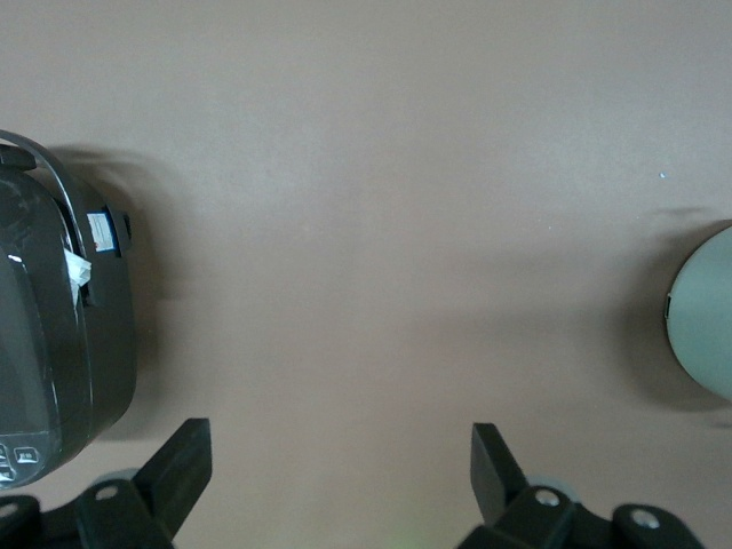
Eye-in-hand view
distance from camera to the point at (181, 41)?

The depth is 0.564 meters.

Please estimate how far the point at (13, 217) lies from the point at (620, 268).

About 0.716 meters, straight-line.

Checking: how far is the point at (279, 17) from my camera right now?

Its depth is about 0.558 meters.

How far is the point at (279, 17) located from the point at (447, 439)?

0.614 meters or so.

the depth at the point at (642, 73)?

About 0.560 meters from the camera.

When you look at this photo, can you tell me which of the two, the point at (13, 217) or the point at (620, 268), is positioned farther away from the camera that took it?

That would be the point at (620, 268).

